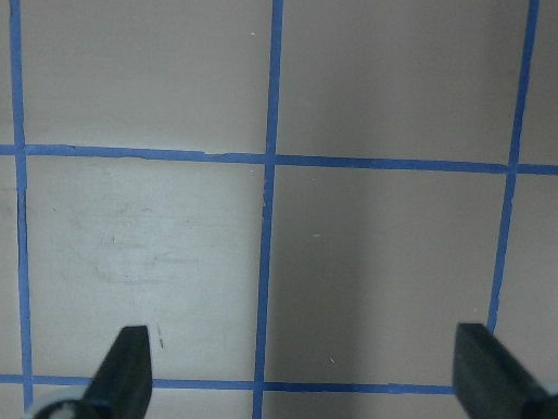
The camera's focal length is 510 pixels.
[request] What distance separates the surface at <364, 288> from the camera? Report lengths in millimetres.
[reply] 513
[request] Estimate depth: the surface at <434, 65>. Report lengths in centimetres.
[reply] 47.8
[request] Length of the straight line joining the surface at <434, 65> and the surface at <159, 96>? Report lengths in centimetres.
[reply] 25.8
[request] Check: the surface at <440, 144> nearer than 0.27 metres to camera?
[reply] no
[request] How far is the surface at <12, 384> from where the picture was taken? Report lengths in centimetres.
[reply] 51.0
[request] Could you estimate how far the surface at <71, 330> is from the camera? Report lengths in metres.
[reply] 0.503
